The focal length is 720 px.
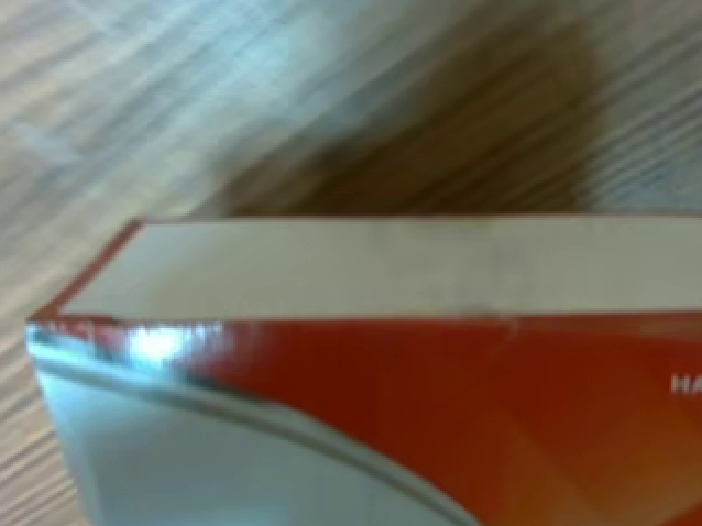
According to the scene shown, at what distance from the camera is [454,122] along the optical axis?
0.348 ft

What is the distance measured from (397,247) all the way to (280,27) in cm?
4.8

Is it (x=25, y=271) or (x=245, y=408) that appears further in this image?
(x=25, y=271)

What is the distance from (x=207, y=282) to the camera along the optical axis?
6.6 centimetres

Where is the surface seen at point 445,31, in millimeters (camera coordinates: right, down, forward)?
(14, -33, 101)

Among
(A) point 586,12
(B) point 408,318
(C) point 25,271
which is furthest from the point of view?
(C) point 25,271

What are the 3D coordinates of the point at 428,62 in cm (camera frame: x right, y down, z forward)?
(1.1, -2.9, 10.3)

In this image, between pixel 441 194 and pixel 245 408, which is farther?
pixel 441 194

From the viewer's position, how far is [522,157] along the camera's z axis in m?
0.107

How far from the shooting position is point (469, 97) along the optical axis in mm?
104

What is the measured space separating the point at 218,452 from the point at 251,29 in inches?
2.58

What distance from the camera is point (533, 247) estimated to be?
0.070 meters

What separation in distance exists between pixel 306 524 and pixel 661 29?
3.20 inches

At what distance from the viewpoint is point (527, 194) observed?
4.28 inches

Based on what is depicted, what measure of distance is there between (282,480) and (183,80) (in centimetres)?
6.8

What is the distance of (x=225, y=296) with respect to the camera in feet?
0.206

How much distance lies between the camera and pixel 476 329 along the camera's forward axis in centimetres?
5.6

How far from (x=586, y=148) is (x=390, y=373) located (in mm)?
63

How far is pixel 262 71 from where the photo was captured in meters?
0.107

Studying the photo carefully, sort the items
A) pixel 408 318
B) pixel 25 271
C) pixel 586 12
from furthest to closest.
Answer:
1. pixel 25 271
2. pixel 586 12
3. pixel 408 318

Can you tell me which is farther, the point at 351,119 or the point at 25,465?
the point at 25,465

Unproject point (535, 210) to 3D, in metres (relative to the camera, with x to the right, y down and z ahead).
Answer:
(0.029, -0.008, 0.109)
